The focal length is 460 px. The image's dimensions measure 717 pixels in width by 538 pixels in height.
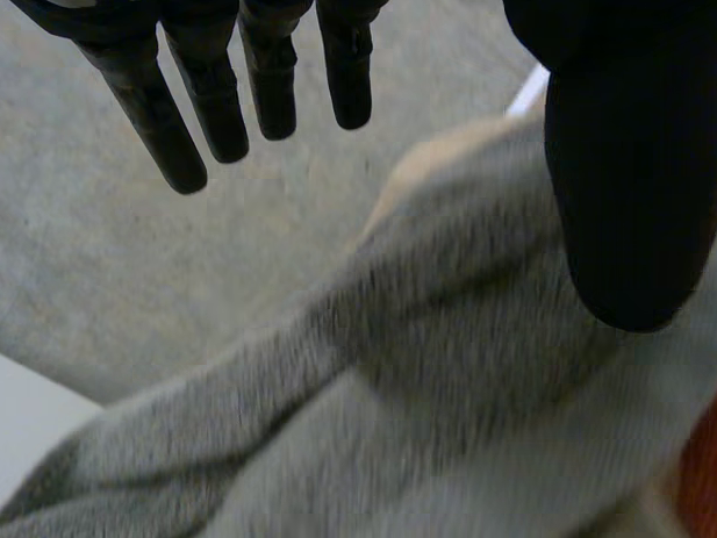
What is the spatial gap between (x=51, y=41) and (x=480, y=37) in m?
0.443

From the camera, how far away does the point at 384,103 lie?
504mm

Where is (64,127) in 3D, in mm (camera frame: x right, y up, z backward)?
(-283, 137, -436)

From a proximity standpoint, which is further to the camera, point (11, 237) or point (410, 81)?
point (410, 81)

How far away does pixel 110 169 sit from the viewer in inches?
17.62

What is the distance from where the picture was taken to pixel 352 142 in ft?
1.638

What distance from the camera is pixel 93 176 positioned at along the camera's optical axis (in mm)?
445

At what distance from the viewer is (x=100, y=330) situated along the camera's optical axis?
0.456 m

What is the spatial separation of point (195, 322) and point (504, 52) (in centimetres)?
46.3

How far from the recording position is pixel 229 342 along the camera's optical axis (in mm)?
486

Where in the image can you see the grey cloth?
[427,378]

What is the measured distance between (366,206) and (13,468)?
1.290 ft

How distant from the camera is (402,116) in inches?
20.09

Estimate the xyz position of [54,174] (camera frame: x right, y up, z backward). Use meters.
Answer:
(-0.294, 0.091, -0.437)

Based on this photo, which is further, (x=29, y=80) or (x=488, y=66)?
(x=488, y=66)

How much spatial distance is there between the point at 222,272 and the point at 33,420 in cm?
21.1

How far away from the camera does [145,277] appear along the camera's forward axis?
46.2cm
